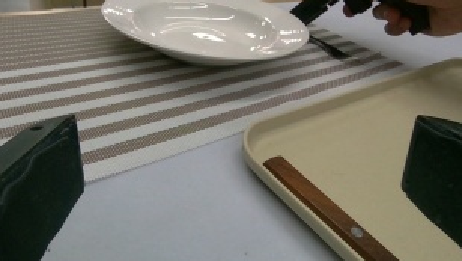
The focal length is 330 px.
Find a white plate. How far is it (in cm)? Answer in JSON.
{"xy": [205, 20], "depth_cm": 40.5}
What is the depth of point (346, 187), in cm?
20.3
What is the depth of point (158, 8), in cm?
38.3
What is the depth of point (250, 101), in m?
0.276
